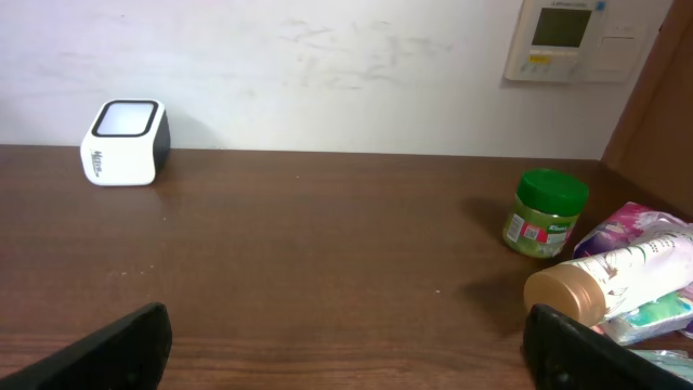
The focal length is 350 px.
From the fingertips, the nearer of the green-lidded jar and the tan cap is the tan cap.
